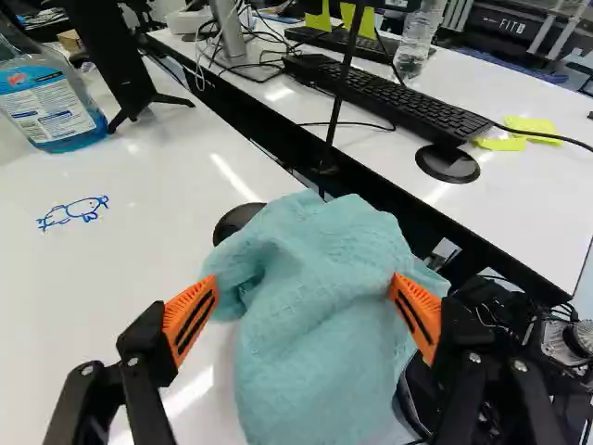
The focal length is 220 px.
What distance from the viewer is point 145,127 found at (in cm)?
38.9

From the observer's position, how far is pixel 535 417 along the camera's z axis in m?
0.079

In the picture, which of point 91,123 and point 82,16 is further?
point 91,123

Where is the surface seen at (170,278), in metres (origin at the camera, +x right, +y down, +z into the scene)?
(-0.135, 0.047, 0.222)

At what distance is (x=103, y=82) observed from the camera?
0.501 metres

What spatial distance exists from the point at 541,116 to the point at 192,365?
690 millimetres

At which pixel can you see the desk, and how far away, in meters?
[140, 277], 0.222 meters

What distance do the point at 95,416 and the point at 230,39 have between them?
0.689 m

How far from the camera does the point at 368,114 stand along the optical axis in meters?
0.407

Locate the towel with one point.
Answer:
[309,320]

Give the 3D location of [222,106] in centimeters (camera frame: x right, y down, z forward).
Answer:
(-19.2, -29.2, 51.4)

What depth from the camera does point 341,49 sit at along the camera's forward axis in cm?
59.5

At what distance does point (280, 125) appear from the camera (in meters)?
0.411

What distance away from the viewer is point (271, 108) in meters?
0.418

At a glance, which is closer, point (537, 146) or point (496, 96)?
point (537, 146)

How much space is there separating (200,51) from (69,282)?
660 millimetres

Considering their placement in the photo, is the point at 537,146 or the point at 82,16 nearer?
the point at 82,16

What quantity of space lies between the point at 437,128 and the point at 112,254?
45.3 centimetres

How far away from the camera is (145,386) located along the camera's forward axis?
92mm
